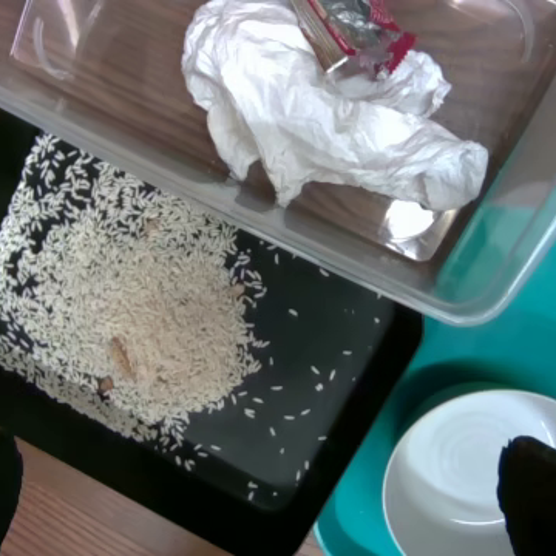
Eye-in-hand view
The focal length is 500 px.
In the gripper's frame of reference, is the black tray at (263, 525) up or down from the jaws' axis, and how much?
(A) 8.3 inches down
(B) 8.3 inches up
(A) 8.3 inches down

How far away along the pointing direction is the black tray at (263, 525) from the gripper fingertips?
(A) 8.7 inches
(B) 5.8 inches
(B) 5.8 inches

